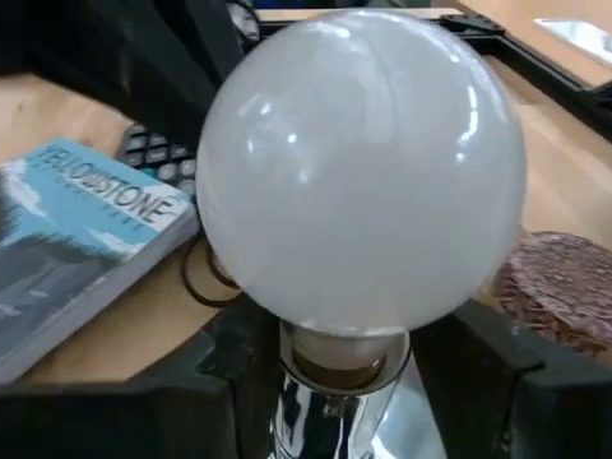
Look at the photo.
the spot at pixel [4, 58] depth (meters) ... 0.11
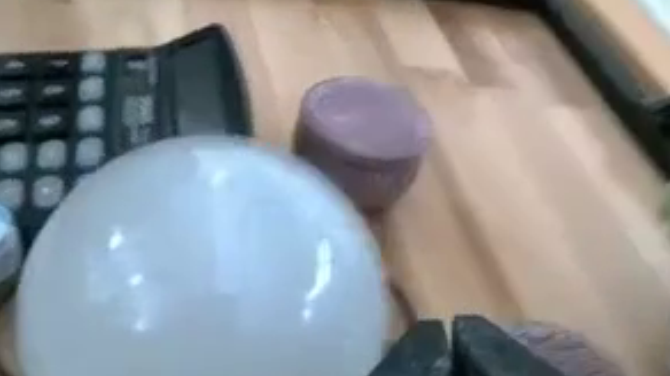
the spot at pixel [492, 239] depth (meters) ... 0.36
